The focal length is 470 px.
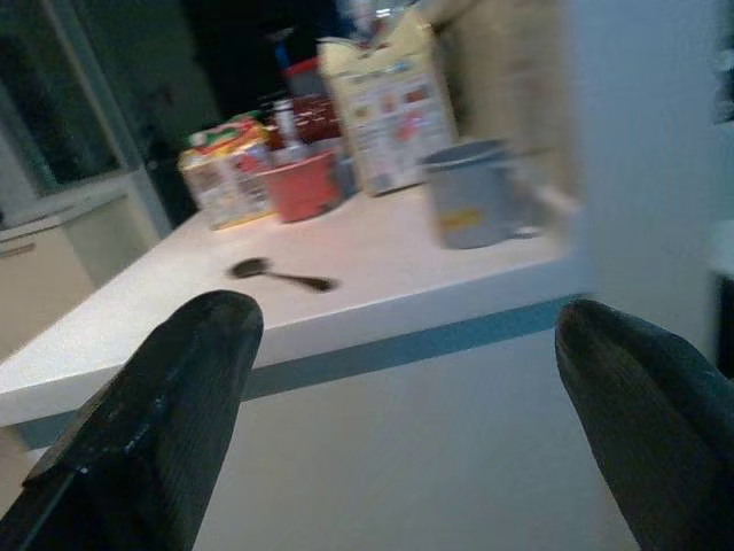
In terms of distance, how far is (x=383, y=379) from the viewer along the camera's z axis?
409 millimetres

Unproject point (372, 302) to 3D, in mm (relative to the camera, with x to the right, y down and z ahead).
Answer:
(1, 21, 368)

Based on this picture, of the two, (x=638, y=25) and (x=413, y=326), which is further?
(x=413, y=326)

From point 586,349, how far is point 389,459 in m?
0.396

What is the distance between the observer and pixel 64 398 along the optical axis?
0.404 m

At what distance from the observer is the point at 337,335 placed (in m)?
0.376

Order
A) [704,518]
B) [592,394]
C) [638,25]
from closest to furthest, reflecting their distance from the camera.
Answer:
[704,518] → [592,394] → [638,25]

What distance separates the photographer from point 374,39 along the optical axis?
0.665 m

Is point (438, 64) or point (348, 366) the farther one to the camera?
point (438, 64)

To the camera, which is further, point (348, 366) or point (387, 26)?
point (387, 26)

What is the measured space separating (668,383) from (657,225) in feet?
1.067

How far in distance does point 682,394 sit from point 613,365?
0.048 ft

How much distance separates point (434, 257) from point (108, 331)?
0.335 m

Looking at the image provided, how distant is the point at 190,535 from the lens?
0.234ft

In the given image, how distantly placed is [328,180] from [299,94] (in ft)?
0.732

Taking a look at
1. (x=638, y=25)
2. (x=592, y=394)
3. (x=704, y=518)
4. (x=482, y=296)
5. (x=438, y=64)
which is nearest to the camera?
(x=704, y=518)

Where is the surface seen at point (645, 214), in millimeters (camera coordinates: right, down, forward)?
(199, -45, 338)

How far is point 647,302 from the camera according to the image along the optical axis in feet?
1.207

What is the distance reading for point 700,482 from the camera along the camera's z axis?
0.060 metres

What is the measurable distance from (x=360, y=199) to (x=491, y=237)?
334 mm

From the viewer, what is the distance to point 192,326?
0.255 feet

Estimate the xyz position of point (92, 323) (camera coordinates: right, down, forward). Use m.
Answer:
(-0.307, 0.053, 0.513)

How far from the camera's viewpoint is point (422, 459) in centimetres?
44.9
